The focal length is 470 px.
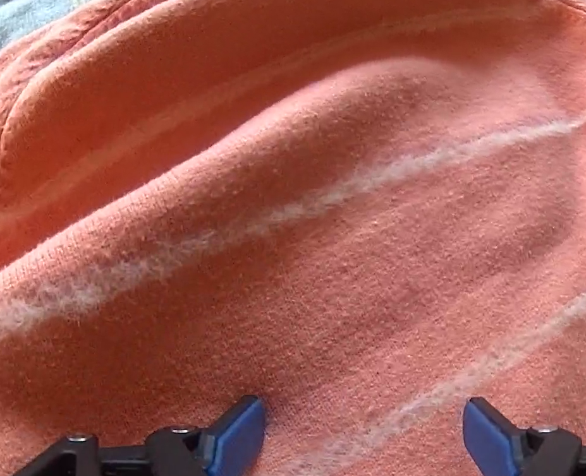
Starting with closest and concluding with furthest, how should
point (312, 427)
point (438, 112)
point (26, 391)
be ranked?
point (26, 391)
point (312, 427)
point (438, 112)

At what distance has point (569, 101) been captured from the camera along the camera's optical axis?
0.241m

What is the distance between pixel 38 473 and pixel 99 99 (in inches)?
5.25

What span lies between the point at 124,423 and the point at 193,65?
0.133 metres

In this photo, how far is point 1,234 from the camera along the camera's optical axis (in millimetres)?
153

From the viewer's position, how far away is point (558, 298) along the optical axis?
183 millimetres

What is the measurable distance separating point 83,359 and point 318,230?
9.5cm

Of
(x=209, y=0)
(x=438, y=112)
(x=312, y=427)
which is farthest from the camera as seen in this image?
(x=438, y=112)

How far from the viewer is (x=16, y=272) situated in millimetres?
126

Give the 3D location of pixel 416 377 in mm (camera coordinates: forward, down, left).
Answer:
(162, 51, -44)

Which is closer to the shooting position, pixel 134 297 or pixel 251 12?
pixel 134 297

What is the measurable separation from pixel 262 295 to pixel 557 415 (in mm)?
128

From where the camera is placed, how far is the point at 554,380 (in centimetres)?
16.7

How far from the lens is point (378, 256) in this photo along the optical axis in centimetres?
17.8

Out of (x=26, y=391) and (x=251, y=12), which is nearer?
(x=26, y=391)

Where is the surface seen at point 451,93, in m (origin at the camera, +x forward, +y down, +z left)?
(0.221, -0.075, -0.077)

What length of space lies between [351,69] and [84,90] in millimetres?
115

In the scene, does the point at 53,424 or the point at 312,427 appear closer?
the point at 53,424

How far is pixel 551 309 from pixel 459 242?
5.1 centimetres

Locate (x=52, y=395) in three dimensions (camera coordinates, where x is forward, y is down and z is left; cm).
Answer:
(12.6, 4.5, 7.5)

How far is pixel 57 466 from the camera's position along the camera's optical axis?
79 mm

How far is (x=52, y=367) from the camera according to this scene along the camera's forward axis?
4.96 inches

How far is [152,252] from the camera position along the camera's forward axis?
0.144 metres
